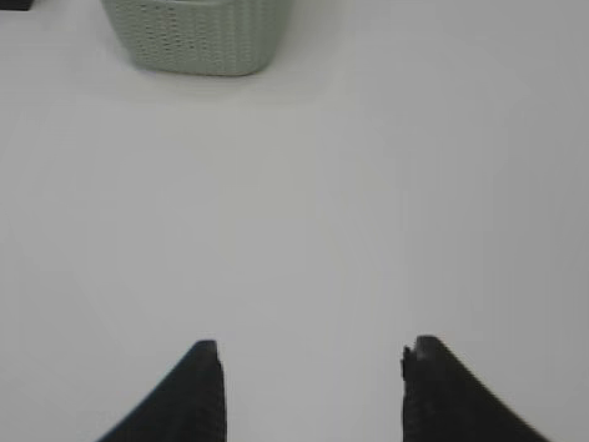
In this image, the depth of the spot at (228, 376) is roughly 0.354m.
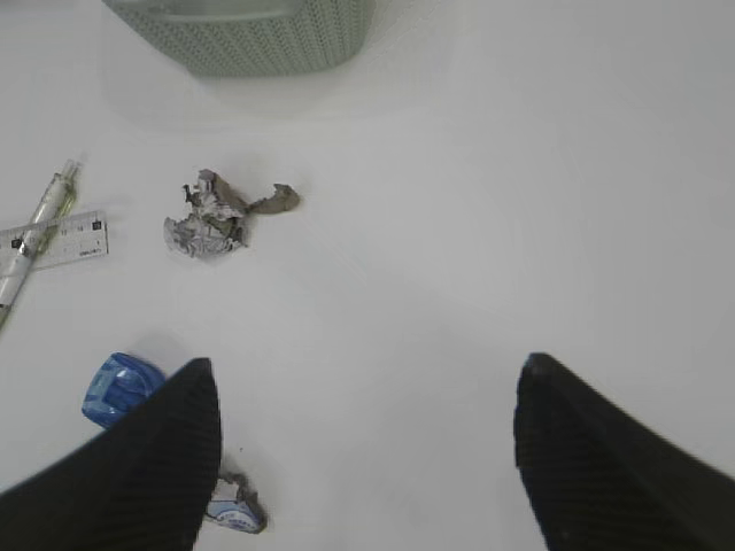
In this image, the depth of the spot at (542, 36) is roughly 0.341m.
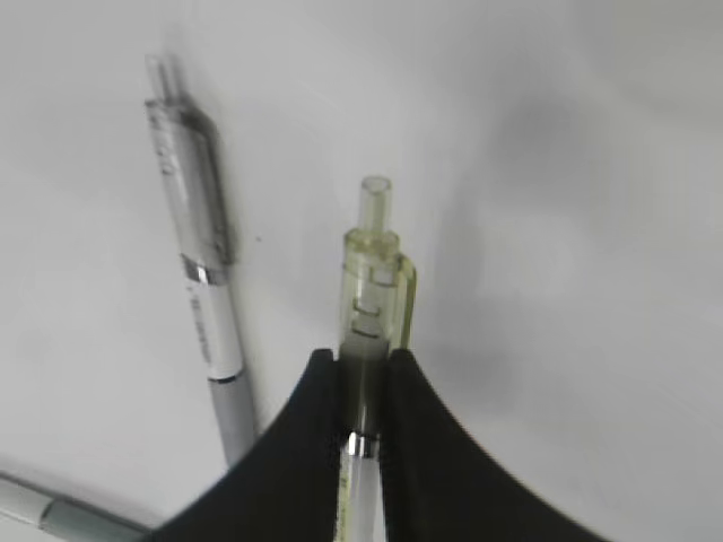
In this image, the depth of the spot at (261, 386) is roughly 0.187m.
